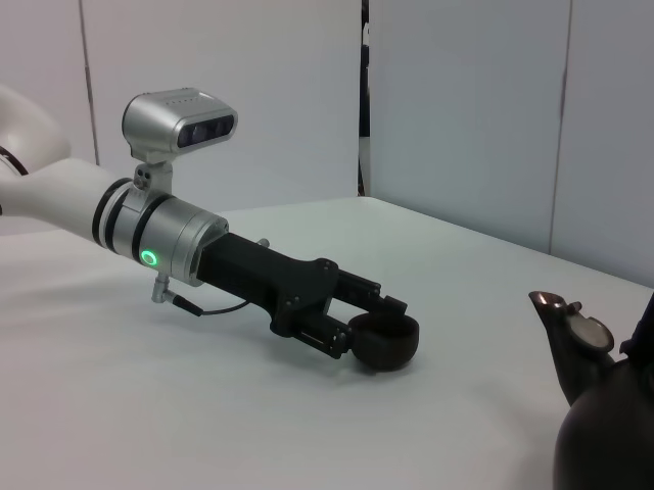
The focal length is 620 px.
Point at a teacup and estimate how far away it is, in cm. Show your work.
Location: (385, 340)
Edge pixels: (352, 341), (418, 341)
Size in pixels = 418 − 352 = 66 px
Physical size ≈ 4.8 cm
Depth = focal length × physical size / size in pixels = 620 × 4.8 / 66 = 45.1 cm
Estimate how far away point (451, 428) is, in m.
0.37
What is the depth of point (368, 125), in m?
1.02
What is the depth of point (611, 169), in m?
0.63
